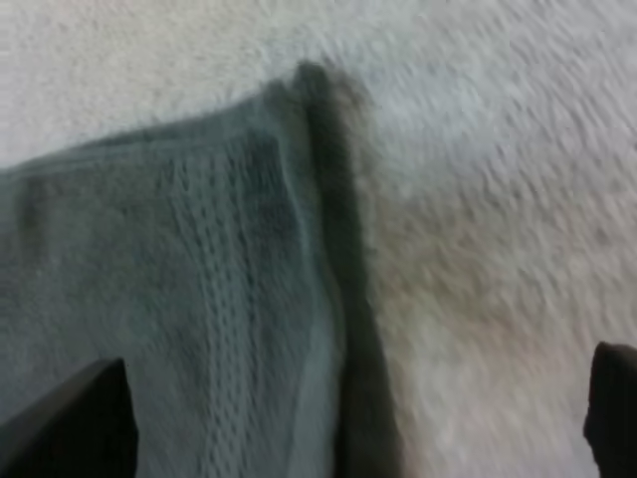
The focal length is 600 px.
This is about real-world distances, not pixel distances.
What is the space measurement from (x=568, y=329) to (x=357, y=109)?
79 millimetres

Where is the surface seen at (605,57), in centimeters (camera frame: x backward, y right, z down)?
(-12.9, 5.9, -4.0)

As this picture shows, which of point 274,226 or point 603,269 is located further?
point 274,226

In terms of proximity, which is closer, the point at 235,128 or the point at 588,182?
the point at 588,182

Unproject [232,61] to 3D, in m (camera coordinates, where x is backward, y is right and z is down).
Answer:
(-0.197, -0.030, -0.061)

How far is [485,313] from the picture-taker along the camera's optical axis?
0.15 m

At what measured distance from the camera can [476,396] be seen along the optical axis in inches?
6.16

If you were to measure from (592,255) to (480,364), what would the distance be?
40mm

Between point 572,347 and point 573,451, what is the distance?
25mm

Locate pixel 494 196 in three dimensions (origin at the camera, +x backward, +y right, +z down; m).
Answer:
(-0.147, 0.041, -0.013)

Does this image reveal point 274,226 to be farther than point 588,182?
Yes

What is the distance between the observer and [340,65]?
0.561ft

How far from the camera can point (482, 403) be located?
0.511 ft

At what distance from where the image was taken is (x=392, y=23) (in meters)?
0.16

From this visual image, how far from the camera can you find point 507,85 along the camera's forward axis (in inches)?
5.61

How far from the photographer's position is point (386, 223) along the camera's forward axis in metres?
0.17

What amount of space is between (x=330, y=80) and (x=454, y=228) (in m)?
0.06

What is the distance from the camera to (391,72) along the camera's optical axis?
161mm

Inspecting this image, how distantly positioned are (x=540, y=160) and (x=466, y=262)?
0.101 ft

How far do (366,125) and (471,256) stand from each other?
46 millimetres

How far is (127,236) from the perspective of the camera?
0.987ft
